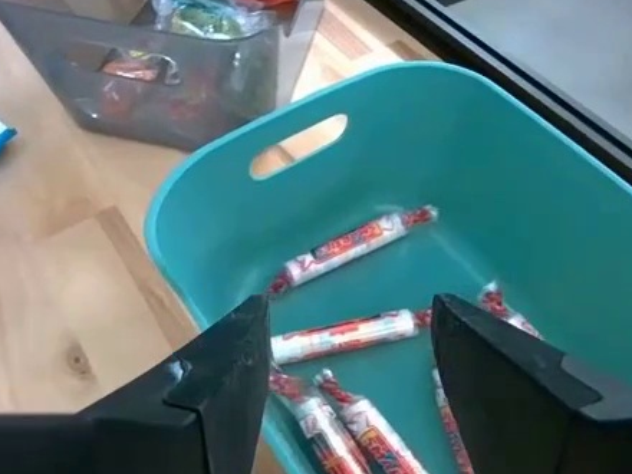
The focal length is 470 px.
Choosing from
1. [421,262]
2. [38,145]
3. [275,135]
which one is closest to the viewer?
[275,135]

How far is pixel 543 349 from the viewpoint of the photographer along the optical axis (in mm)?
78

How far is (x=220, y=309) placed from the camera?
195 millimetres

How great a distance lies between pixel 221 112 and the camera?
23.1 cm

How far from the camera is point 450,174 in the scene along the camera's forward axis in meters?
0.22

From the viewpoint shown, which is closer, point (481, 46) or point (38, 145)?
point (38, 145)

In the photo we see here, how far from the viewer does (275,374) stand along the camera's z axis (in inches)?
7.22

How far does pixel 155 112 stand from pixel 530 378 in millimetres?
222

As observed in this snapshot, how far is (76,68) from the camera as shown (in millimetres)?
225

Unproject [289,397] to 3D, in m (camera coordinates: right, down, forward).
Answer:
(-0.010, 0.060, 0.174)

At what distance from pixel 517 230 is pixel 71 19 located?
21.3 centimetres

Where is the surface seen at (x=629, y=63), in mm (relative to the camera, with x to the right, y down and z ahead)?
(1137, -626, 1666)

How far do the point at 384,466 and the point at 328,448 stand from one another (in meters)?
0.02

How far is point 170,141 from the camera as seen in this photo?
10.15 inches

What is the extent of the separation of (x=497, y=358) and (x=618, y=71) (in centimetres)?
198.3

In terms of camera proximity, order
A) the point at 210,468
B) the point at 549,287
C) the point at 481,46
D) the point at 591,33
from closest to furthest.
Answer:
the point at 210,468 < the point at 549,287 < the point at 481,46 < the point at 591,33

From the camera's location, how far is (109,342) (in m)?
0.20

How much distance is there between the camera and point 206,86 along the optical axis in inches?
8.55

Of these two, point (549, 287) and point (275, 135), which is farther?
point (549, 287)

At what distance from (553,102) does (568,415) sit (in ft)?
0.85

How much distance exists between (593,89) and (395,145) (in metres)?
1.72

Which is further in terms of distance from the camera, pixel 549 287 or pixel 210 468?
pixel 549 287

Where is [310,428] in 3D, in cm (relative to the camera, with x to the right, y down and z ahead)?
(-0.2, 6.8, 16.5)
